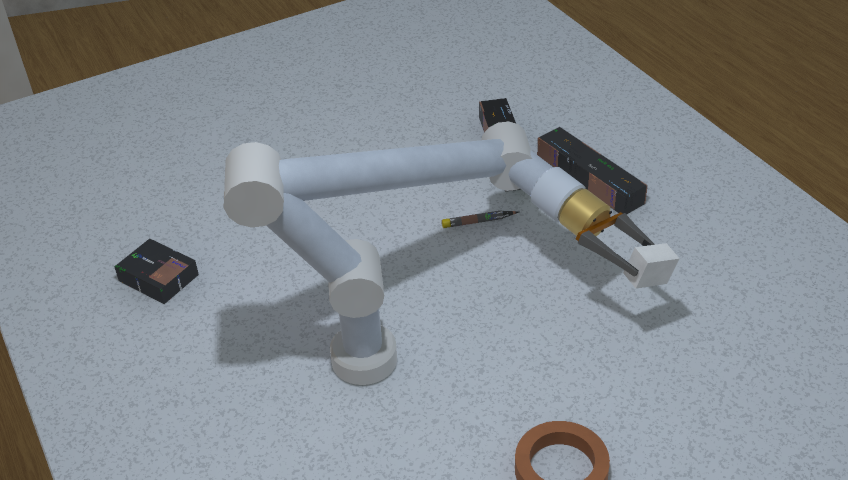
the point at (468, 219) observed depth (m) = 1.60
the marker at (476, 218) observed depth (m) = 1.61
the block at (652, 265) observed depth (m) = 1.33
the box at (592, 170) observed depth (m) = 1.64
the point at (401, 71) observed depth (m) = 1.94
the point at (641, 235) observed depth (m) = 1.39
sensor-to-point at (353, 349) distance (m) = 1.36
